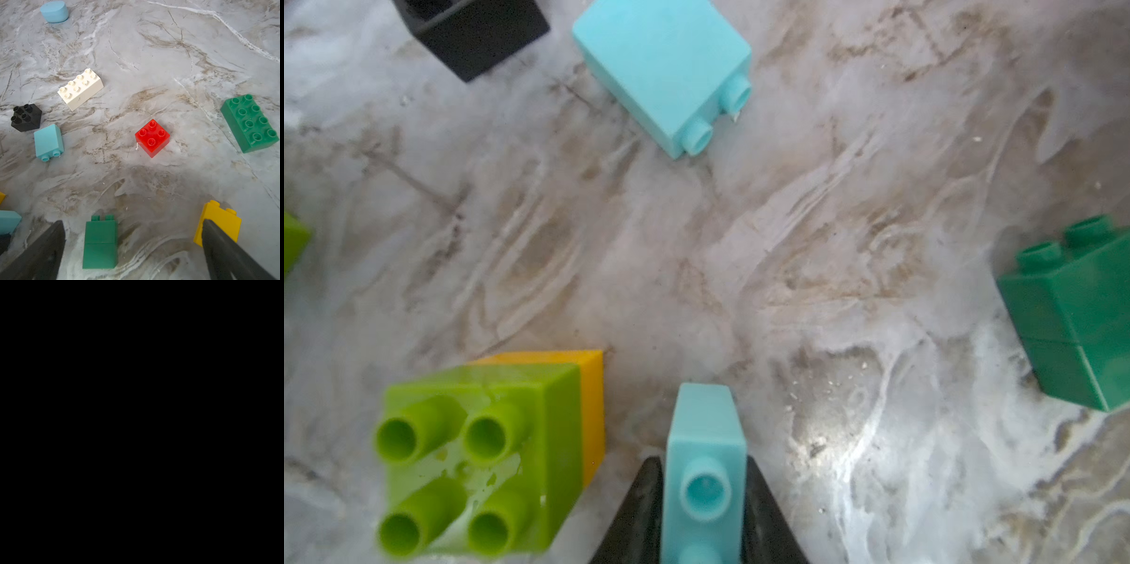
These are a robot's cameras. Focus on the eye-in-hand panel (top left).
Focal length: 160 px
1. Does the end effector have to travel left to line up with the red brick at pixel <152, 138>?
No
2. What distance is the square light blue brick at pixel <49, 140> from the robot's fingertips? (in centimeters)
17.4
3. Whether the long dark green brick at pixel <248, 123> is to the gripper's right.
Yes
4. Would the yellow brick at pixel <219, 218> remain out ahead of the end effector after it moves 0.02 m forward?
Yes
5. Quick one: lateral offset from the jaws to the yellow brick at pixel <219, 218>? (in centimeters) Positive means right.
8.2
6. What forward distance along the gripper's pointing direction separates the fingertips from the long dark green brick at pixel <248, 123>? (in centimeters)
11.0
